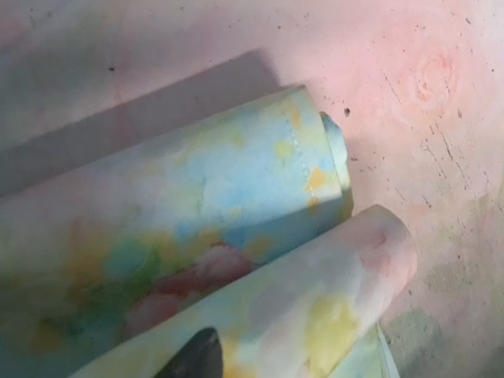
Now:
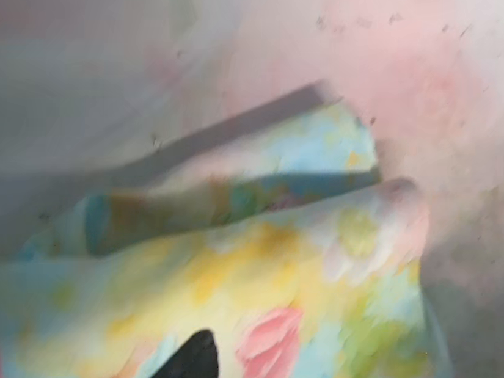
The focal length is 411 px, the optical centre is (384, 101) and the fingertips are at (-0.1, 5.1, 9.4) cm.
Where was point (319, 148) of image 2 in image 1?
[267, 166]
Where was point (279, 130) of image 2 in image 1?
[201, 139]
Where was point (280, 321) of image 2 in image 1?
out of view
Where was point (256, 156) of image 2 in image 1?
[162, 185]
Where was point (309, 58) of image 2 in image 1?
[261, 15]
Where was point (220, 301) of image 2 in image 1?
out of view
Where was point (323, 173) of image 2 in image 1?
[273, 207]
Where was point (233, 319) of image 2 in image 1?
out of view
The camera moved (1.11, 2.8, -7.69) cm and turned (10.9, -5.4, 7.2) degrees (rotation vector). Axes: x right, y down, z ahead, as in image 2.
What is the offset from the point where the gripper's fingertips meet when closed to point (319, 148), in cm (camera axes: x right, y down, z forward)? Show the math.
In image 1: (267, 166)
Lens distortion: small
Corrected for the turn = (267, 166) rotated by (-10.9, 5.4, -7.2) degrees = (317, 260)
Shift in y = 260 - 148 = 112 px
Pixels from centre = 260 - 101 = 159 px
Depth = (focal length × move down - pixels from centre × move ahead) / shift = (411 × 2.8 - 159 × (-7.69)) / 112 = (1150.8 - (-1222.71)) / 112 = 2373.51 / 112 = 21.2 cm
Right of the camera = (x - centre x) × depth / focal length = (319 - 384) × 21.2 / 411 = -3.4 cm
Down from the camera = (y - centre y) × depth / focal length = (148 - 101) × 21.2 / 411 = 2.4 cm
Offset = (right, down, depth) - fingertips = (-3.4, 2.4, 21.2) - (-0.1, 5.1, 9.4) = (-3.3, -2.7, 11.8) cm
Between the fingers? no
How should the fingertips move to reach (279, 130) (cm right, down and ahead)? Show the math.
In image 1: (201, 139)
Lens distortion: small
Corrected for the turn = (201, 139) rotated by (-10.9, 5.4, -7.2) degrees = (250, 238)
Shift in y = 238 - 130 = 108 px
Pixels from centre = 238 - 101 = 137 px
Depth = (focal length × move down - pixels from centre × move ahead) / shift = (411 × 2.8 - 137 × (-7.69)) / 108 = (1150.8 - (-1053.53)) / 108 = 2204.33 / 108 = 20.4 cm
Right of the camera = (x - centre x) × depth / focal length = (279 - 384) × 20.4 / 411 = -5.2 cm
Down from the camera = (y - centre y) × depth / focal length = (130 - 101) × 20.4 / 411 = 1.4 cm
Offset = (right, down, depth) - fingertips = (-5.2, 1.4, 20.4) - (-0.1, 5.1, 9.4) = (-5.1, -3.7, 11.0) cm
Between the fingers? no
